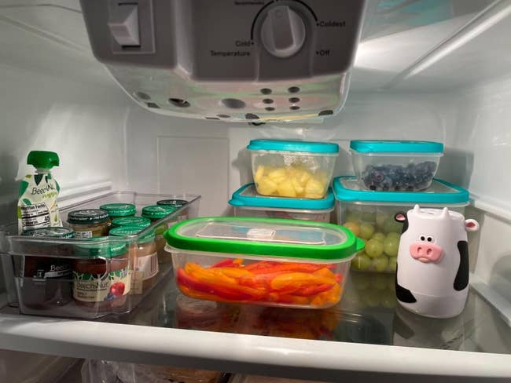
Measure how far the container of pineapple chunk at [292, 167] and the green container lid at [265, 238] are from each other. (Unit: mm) approx 186 millimeters
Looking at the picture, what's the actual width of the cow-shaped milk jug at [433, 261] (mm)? Close to 76 millimeters.
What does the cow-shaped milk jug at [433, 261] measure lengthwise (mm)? That's around 118 millimeters.
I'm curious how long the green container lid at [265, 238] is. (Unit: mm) I'd guess 224 millimeters.
